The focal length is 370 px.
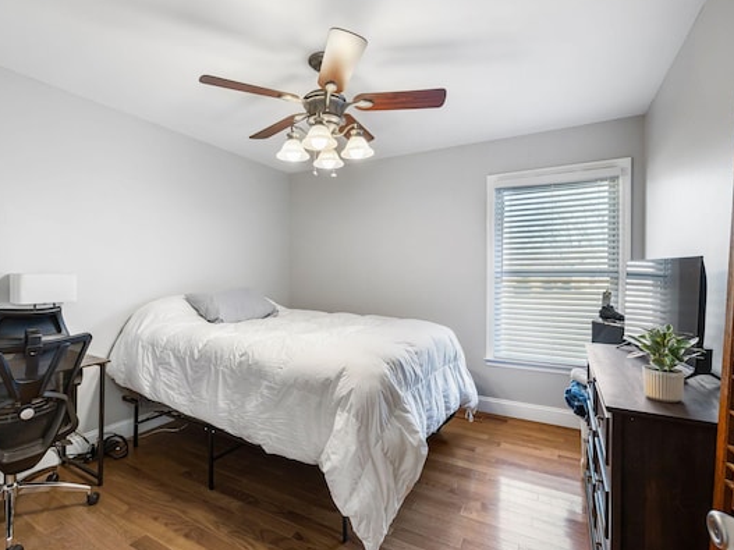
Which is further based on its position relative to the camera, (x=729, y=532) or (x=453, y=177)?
(x=453, y=177)

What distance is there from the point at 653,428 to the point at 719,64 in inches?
60.9

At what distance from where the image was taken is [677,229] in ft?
7.16

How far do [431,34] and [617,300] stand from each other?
2.56 m

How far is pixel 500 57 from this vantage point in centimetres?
224

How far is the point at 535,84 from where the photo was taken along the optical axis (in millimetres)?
2556

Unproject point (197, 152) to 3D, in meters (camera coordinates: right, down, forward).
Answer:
(-1.63, -1.17, 3.39)

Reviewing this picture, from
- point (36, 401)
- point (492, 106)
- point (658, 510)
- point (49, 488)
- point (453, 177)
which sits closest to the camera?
point (658, 510)

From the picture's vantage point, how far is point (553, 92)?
2687 mm

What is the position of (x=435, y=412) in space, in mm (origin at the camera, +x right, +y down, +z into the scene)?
(415, 868, 2355)

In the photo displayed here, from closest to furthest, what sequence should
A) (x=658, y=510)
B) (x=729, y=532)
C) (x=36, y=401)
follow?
(x=729, y=532), (x=658, y=510), (x=36, y=401)

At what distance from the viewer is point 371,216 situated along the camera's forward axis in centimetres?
407

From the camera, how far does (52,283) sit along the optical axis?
6.99ft

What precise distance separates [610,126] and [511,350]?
2.05 m

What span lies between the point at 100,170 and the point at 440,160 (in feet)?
9.75

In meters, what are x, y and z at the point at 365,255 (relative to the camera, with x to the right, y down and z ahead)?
(-0.04, -0.22, 4.11)

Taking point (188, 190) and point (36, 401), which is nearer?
point (36, 401)

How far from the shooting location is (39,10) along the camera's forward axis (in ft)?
5.56

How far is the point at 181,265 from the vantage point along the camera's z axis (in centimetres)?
326

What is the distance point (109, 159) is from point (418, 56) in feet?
7.82

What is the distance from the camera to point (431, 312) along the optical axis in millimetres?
3784

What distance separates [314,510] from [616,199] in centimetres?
324
